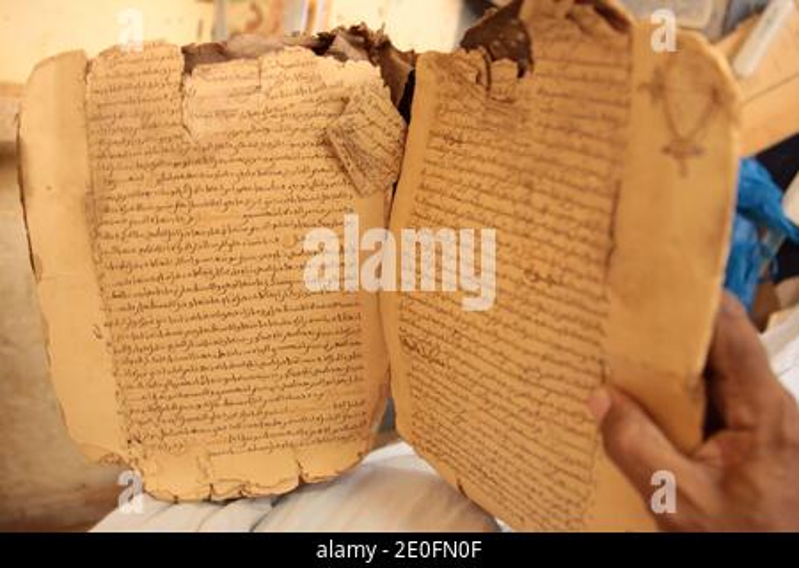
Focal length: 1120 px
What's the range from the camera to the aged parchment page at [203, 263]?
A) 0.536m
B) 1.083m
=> A)
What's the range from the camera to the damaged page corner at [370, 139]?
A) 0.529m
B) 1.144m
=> A)
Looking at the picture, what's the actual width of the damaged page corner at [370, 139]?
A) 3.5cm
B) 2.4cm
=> A)
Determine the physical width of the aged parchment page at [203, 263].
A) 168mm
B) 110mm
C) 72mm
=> A)
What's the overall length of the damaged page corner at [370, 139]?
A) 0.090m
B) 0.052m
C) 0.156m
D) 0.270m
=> B)
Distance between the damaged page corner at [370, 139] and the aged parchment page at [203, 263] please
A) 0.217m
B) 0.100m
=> B)
